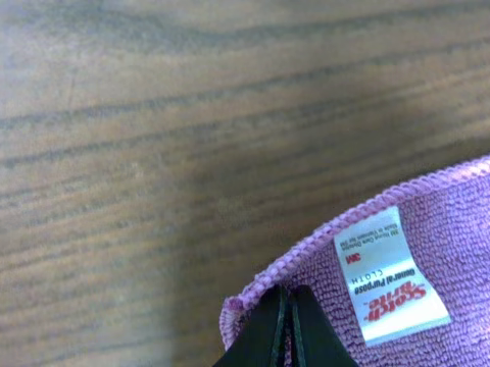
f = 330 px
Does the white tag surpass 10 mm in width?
Yes.

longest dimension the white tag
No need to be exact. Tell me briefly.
Probably 36 mm.

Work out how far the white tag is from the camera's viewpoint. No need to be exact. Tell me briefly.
It's roughly 98 mm from the lens.

